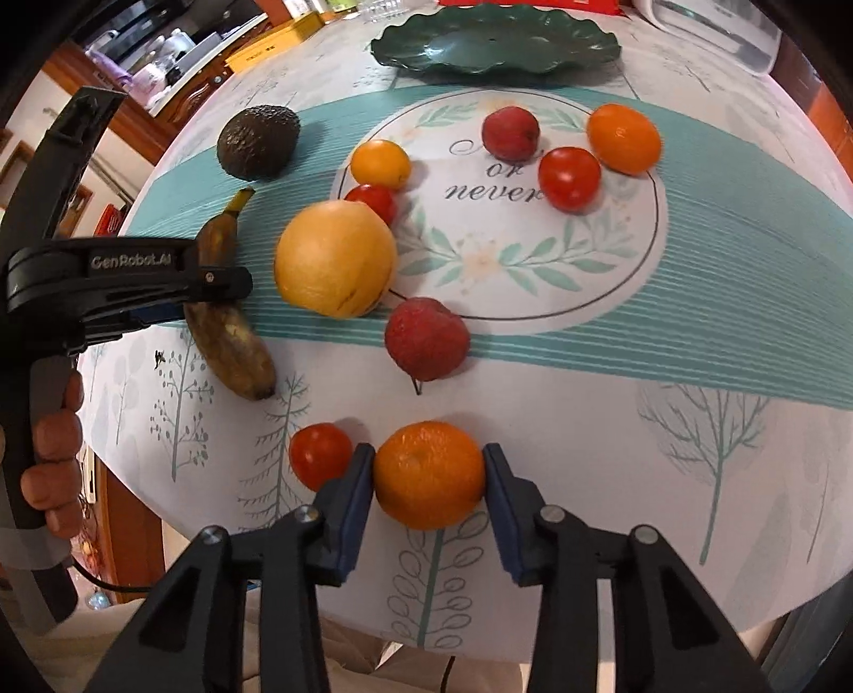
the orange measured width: 3.8 centimeters.
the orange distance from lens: 9.8 centimeters.
